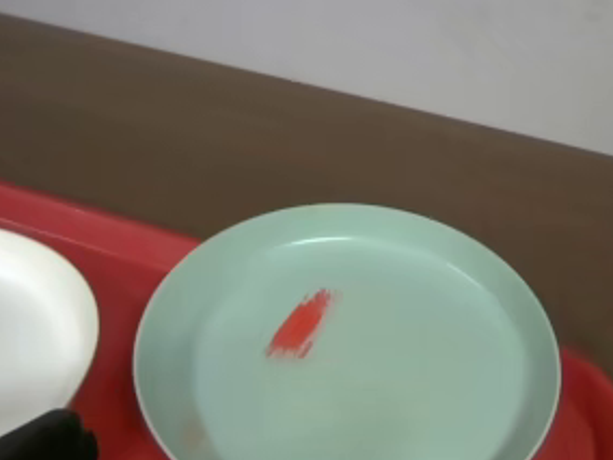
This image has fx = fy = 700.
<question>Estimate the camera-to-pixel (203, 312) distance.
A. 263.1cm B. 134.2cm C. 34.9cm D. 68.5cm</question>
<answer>C</answer>
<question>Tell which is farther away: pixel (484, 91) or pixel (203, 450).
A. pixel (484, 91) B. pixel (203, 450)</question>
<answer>A</answer>
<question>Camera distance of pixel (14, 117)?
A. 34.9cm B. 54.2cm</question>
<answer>B</answer>
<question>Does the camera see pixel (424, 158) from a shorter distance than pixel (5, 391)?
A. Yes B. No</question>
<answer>B</answer>
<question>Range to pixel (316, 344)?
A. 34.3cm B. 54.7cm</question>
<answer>A</answer>
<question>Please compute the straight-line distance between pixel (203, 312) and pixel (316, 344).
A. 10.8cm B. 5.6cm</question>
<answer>B</answer>
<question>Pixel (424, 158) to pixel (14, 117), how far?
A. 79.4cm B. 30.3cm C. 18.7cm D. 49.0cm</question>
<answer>B</answer>
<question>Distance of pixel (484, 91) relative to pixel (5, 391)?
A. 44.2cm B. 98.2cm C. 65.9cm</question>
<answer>A</answer>
